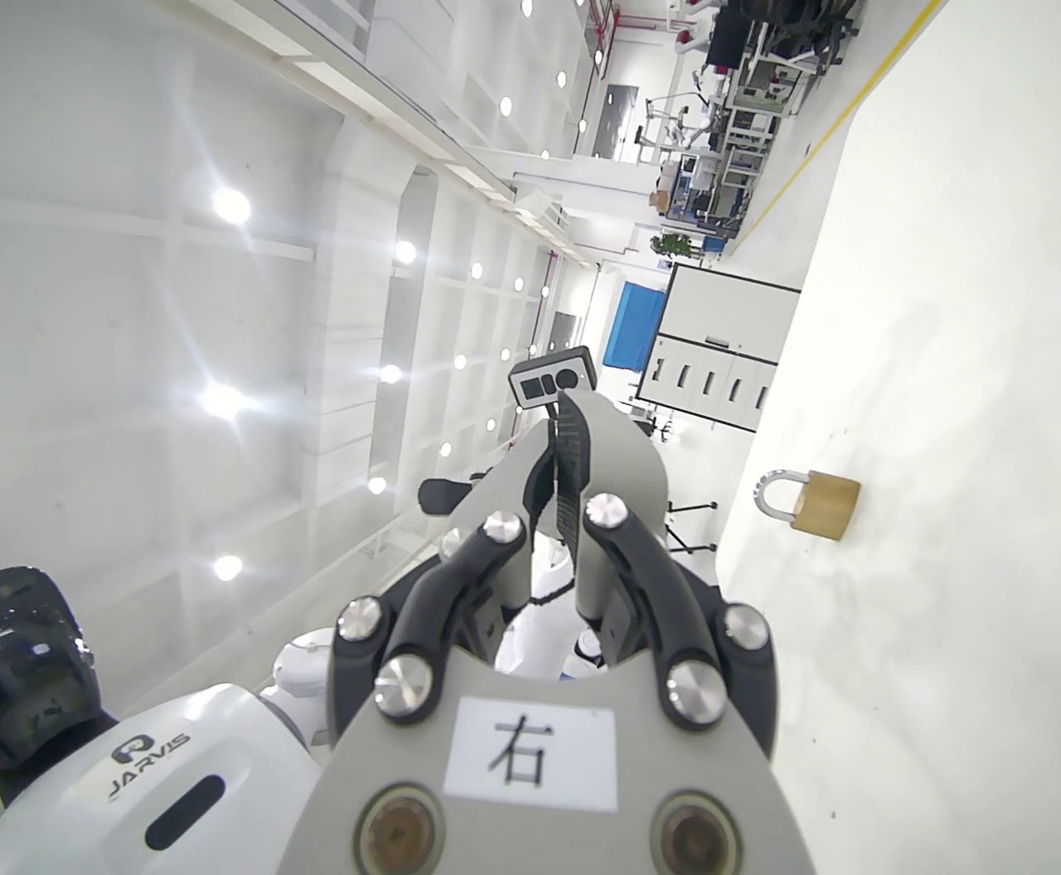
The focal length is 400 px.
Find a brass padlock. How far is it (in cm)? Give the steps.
Pixel: (820, 505)
Edge pixels: (796, 529), (812, 470)
Size in the image = √((812 - 796)² + (529 - 470)²) = 61 px
Real size ≈ 4.8 cm
Distance from the camera = focal length × real size / size in the image = 400 × 4.8 / 61 = 31.5 cm
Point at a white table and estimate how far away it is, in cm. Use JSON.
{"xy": [927, 348], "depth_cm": 24.6}
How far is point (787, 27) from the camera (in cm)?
315.9
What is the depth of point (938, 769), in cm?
15.0
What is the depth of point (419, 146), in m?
4.007
